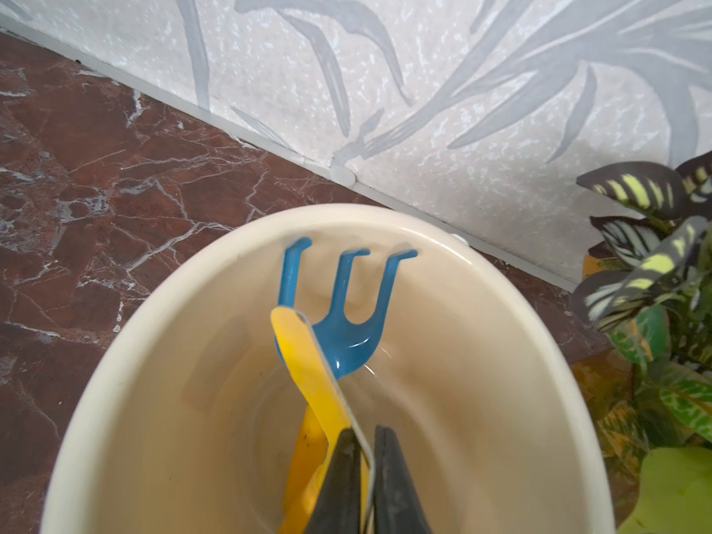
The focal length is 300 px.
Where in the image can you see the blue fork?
[349, 324]

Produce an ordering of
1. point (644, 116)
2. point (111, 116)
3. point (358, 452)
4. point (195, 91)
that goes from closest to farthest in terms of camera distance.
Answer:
point (358, 452) → point (644, 116) → point (111, 116) → point (195, 91)

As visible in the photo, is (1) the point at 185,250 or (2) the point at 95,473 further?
(1) the point at 185,250

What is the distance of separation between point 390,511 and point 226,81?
47.1 centimetres

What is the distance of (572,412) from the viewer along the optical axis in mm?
145

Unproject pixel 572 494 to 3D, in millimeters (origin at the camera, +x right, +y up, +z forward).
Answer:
(99, -97, 134)

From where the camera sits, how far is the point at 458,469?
0.672ft

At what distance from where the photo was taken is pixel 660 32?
242mm

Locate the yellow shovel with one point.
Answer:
(312, 370)

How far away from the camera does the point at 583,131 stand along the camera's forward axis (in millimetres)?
315

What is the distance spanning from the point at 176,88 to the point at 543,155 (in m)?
0.493

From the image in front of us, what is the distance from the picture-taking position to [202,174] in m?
0.371

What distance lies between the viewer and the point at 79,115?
0.366 metres

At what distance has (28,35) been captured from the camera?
1.334ft

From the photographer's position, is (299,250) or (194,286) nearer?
(194,286)

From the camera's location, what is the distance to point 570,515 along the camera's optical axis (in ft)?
0.428

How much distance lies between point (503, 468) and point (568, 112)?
1.056ft

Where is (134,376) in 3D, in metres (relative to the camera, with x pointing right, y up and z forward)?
(-0.082, -0.038, 0.113)

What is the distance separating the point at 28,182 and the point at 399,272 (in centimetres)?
39.3
